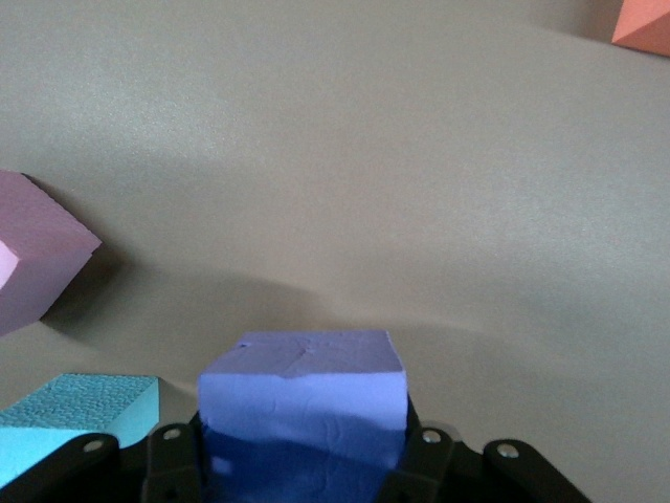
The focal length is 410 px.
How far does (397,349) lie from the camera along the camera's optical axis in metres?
0.239

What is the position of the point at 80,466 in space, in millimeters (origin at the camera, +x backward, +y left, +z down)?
(-97, 62, 51)

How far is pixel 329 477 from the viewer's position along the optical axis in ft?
0.373

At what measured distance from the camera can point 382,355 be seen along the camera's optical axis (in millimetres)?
132

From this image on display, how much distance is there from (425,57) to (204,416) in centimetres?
20.2

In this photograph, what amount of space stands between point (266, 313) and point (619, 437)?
0.747 feet

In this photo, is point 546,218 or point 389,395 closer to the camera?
point 389,395

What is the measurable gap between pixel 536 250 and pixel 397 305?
85 mm

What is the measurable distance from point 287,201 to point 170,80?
3.58 inches

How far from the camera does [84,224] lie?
0.755 ft

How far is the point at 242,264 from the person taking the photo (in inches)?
9.17

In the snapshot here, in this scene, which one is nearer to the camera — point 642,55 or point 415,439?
point 415,439

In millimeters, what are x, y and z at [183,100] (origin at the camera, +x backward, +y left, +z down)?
(-220, 84, -85)

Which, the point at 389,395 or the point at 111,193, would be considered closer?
the point at 389,395

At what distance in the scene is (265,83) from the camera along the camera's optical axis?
21.9cm

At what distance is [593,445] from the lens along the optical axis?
0.811 ft

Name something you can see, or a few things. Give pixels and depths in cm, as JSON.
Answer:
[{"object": "purple block", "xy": [302, 393], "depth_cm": 11.2}]

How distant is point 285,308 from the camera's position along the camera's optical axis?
23.6 centimetres
